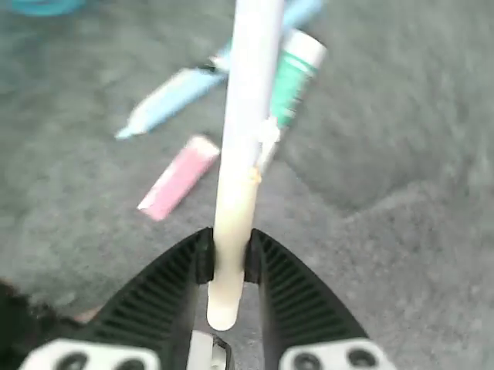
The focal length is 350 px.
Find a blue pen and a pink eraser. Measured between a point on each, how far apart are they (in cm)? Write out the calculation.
Blue pen: pixel (186, 86), depth ~ 20.7 cm
Pink eraser: pixel (199, 152), depth ~ 20.8 cm
Difference across the image ~ 4.0 cm
Depth difference = 20.8 - 20.7 = 0.1 cm
Total distance = sqrt(difference across the image**2 + depth difference**2) = sqrt(4.0**2 + 0.1**2) = 4.0 cm
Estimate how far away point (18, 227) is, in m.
0.229
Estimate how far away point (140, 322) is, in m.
0.085
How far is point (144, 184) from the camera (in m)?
0.225
